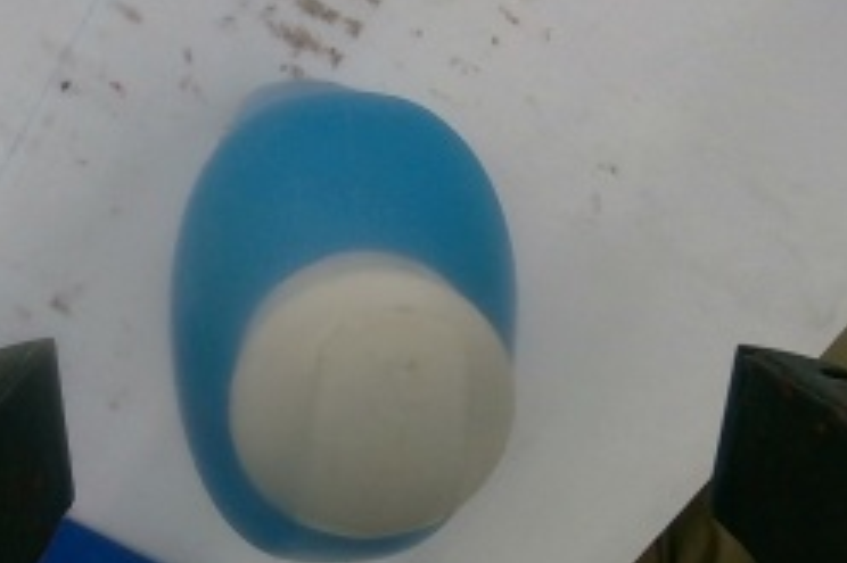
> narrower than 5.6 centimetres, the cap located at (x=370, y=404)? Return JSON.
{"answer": true}
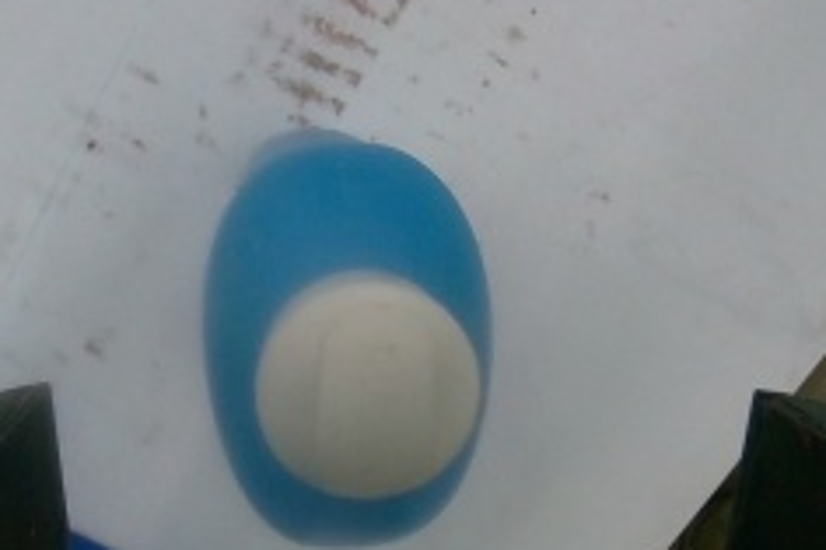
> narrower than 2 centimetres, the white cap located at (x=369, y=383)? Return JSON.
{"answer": false}
